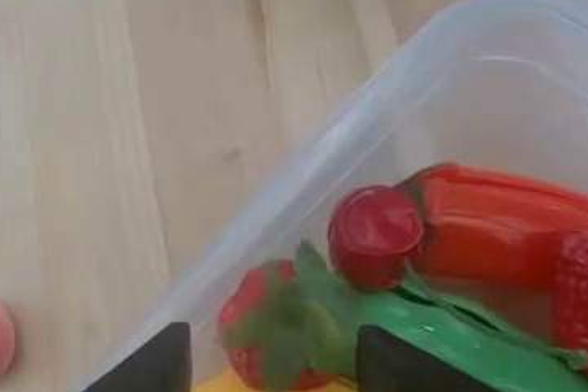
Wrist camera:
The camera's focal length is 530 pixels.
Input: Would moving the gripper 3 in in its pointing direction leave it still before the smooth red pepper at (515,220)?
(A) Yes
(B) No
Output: B
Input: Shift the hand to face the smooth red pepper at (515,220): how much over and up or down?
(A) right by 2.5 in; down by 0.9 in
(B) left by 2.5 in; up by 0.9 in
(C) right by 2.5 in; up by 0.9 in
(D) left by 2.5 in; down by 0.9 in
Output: C
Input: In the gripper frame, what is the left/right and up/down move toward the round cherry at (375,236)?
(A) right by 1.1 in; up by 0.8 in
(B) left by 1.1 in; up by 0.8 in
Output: A
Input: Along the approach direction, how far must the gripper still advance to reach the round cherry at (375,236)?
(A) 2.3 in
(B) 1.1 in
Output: B
